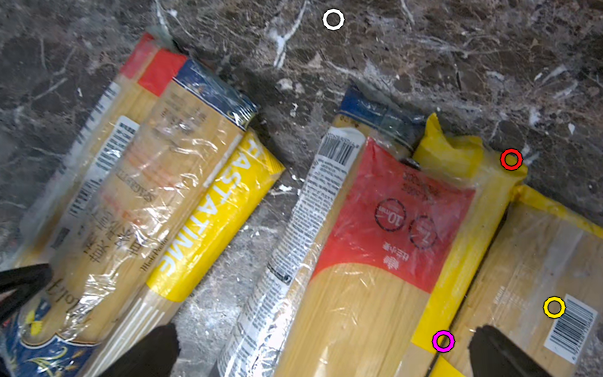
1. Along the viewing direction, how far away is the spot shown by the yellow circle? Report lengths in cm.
I'd say 20.2 cm.
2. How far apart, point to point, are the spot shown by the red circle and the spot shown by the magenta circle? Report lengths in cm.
Around 14.9 cm, point to point.
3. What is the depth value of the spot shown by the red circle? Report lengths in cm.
The spot shown by the red circle sits about 23.2 cm away.
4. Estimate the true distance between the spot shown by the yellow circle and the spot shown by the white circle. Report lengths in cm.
My estimate is 28.7 cm.
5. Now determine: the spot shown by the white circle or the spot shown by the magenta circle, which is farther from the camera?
The spot shown by the white circle is deeper.
